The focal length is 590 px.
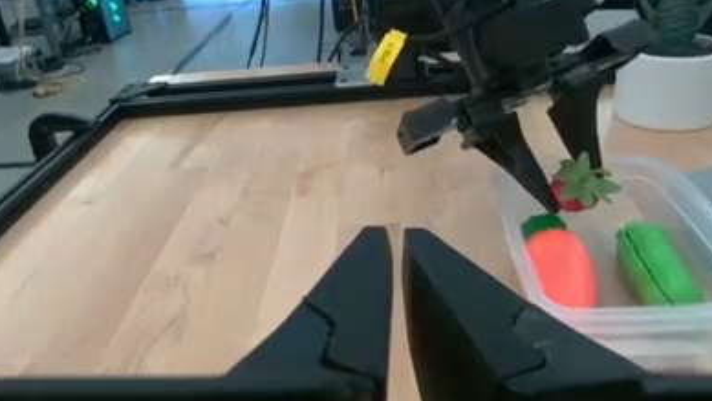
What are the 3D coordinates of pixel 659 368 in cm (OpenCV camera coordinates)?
(16.1, 8.9, 32.3)

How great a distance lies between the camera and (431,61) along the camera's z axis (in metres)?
0.736

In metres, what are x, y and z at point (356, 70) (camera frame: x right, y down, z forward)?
(0.000, -0.170, 0.766)

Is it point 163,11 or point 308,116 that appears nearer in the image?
point 308,116

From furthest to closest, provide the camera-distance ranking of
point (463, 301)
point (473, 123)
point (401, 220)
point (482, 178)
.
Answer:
point (482, 178)
point (401, 220)
point (473, 123)
point (463, 301)

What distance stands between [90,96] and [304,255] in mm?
3534

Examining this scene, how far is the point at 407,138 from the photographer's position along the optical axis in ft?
1.277

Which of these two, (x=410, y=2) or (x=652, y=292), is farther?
(x=410, y=2)

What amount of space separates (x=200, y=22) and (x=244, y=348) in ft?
16.254

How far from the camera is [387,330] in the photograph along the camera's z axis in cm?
7.3

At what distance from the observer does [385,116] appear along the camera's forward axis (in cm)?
67.7

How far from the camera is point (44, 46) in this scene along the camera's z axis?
4.336 m

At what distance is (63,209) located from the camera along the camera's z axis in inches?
21.64

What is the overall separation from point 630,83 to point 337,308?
1.957 feet

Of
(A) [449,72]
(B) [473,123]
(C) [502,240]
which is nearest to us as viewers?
(B) [473,123]

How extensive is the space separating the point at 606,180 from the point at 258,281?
24.6 cm

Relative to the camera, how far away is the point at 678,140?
55.8 cm

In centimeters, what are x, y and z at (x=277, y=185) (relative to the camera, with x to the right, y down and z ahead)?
(-7.4, -1.4, 55.5)

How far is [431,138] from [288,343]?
1.093 ft

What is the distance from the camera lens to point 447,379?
8.0 cm

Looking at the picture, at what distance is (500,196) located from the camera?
404 millimetres

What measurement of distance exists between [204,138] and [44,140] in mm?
194
